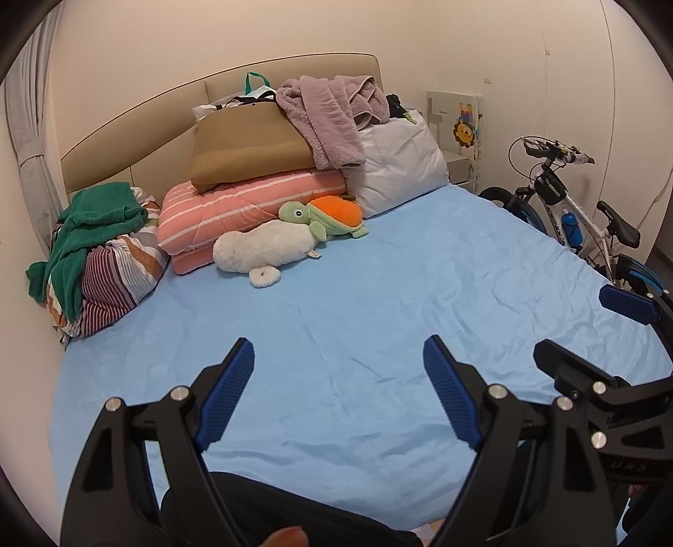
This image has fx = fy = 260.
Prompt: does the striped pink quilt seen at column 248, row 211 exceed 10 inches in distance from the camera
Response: yes

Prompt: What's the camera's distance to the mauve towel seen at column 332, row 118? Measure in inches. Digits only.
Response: 26.8

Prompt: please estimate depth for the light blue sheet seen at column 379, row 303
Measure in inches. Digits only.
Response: 22.0

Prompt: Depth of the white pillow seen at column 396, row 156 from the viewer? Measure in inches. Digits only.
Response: 31.0

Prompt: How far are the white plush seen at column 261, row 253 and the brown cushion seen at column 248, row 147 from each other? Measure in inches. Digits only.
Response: 12.8

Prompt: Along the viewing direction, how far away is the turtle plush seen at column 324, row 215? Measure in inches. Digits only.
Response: 28.2

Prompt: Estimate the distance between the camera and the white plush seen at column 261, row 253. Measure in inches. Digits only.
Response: 25.2

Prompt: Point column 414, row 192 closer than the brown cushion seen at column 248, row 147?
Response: no

